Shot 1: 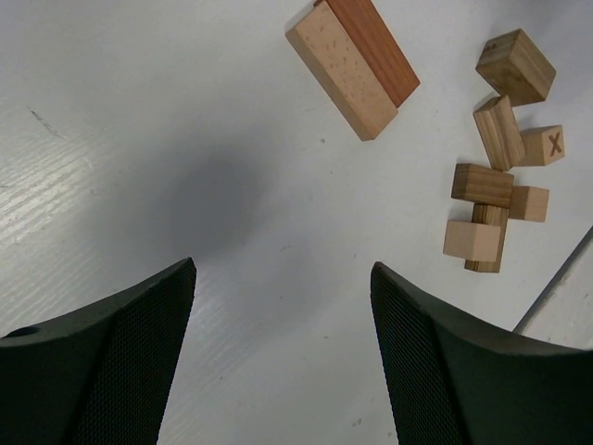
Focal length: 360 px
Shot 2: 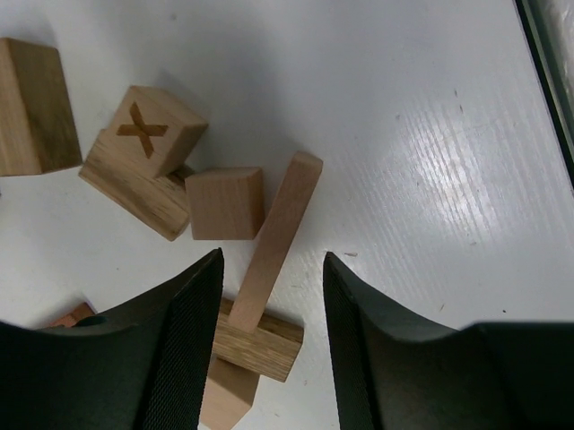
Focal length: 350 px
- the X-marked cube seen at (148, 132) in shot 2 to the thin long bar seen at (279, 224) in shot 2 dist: 0.071 metres.
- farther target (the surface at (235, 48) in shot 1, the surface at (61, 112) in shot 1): The surface at (235, 48) in shot 1.
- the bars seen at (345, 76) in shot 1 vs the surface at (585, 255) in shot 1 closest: The bars seen at (345, 76) in shot 1.
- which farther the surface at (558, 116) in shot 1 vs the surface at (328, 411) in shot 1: The surface at (558, 116) in shot 1.
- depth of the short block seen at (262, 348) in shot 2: 0.195 metres.
